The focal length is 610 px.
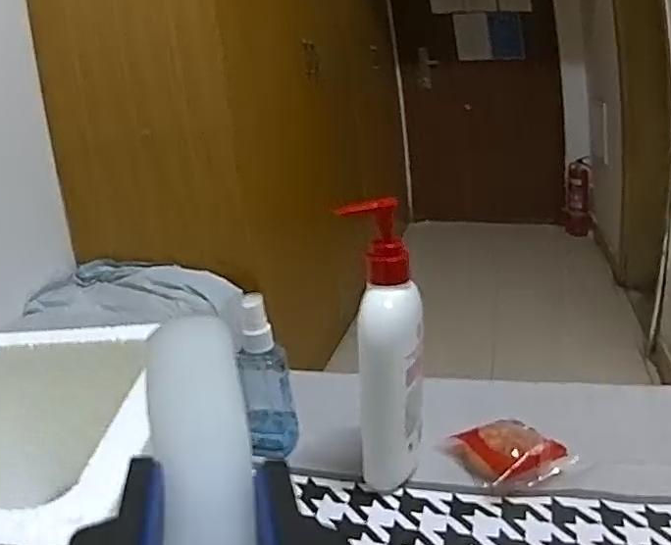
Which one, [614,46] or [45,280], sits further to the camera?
[614,46]

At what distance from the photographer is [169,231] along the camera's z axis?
1.583 m

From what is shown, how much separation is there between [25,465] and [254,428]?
0.190 meters

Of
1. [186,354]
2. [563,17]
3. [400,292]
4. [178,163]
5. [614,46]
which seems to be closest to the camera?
[186,354]

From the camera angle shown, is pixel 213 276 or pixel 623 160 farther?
pixel 623 160

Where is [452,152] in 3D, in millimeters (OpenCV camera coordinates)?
(772, -770, 3791)

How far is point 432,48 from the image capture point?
11.828 feet

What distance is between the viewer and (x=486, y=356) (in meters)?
2.192

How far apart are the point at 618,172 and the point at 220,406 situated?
9.744 ft

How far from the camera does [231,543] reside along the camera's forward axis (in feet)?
0.349

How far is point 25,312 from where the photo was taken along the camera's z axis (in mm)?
1464

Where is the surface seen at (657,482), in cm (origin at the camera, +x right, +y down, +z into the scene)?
(24.9, 14.6, 38.4)

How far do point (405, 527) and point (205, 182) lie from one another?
126.1 centimetres

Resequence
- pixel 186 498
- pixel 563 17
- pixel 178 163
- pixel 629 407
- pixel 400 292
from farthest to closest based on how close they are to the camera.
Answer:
1. pixel 563 17
2. pixel 178 163
3. pixel 629 407
4. pixel 400 292
5. pixel 186 498

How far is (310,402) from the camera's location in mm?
535

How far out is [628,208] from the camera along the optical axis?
2.567 metres

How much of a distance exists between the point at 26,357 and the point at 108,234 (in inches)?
56.23

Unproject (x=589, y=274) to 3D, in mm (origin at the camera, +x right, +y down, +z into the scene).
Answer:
(1311, -8, 2897)

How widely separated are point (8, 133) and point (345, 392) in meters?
1.320

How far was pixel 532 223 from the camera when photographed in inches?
148.65

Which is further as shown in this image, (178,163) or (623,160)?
(623,160)

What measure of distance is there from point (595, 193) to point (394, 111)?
4.296 ft

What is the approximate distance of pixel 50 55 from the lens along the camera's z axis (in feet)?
4.880
